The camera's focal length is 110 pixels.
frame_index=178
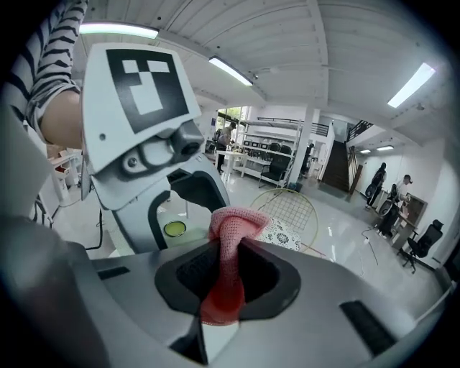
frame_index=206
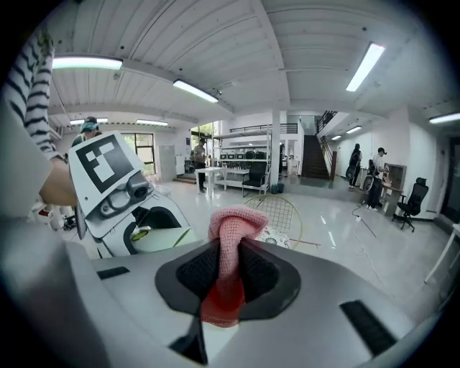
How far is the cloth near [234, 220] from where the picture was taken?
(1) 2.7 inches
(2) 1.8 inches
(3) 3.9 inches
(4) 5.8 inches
3
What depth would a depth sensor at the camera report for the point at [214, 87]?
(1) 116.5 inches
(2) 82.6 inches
2
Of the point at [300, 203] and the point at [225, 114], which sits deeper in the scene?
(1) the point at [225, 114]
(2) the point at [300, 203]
1
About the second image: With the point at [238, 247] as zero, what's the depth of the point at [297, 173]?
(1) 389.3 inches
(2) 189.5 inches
2
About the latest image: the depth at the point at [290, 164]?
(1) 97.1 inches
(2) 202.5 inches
2
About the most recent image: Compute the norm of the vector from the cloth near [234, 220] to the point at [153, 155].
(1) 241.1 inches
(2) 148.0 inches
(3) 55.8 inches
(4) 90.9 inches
1
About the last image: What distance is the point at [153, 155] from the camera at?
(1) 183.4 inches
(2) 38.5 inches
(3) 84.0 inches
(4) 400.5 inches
1
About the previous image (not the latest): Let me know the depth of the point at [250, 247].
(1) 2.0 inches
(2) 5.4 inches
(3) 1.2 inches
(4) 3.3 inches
4
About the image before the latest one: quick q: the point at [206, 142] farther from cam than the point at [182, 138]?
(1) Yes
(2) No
1
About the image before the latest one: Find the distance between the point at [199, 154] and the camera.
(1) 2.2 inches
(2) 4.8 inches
2
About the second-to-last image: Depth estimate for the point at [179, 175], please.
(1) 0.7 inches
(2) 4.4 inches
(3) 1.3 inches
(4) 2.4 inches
2
